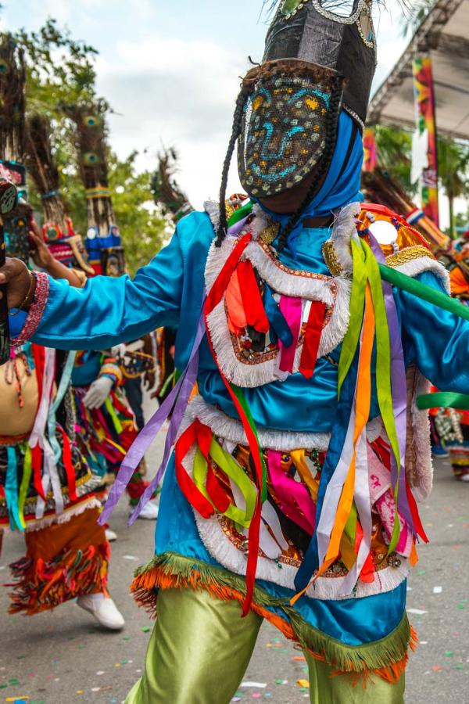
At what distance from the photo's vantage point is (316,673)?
218cm

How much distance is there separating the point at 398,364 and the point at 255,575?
65 centimetres

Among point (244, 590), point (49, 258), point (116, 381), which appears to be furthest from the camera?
point (116, 381)

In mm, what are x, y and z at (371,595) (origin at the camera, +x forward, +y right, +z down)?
(2127, 347, 616)

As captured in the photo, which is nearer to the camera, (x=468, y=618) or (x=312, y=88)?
(x=312, y=88)

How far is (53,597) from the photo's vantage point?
3.83 m

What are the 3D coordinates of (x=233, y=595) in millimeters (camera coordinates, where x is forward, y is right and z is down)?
(2088, -3, 605)

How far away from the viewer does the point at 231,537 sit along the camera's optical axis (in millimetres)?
2148

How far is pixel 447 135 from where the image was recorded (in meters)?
16.4

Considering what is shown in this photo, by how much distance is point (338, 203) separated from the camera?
7.40 feet

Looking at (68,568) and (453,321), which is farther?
(68,568)

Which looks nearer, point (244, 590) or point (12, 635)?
point (244, 590)

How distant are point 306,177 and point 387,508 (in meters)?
0.88

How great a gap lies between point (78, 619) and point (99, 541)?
594mm

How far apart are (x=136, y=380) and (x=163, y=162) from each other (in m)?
1.89

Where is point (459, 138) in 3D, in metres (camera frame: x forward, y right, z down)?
(16.25, 4.34, -4.13)

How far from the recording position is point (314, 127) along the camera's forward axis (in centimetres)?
214

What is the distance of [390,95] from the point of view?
1541cm

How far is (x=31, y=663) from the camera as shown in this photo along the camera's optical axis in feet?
12.3

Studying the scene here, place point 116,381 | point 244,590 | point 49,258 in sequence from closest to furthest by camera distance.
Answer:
point 244,590
point 49,258
point 116,381

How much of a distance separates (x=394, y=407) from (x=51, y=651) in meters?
2.44

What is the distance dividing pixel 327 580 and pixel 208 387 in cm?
58

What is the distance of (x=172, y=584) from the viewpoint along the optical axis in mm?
2104
